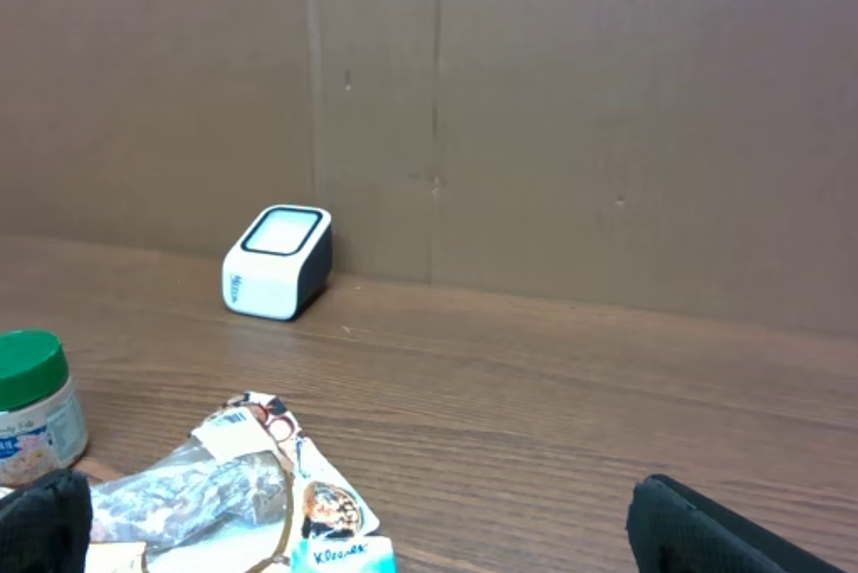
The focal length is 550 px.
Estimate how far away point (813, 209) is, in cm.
49.9
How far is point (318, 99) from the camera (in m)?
0.615
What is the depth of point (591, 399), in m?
0.441
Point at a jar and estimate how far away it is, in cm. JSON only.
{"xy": [10, 387], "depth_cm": 32.8}
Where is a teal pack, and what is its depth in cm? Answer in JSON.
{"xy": [341, 568], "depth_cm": 26.6}
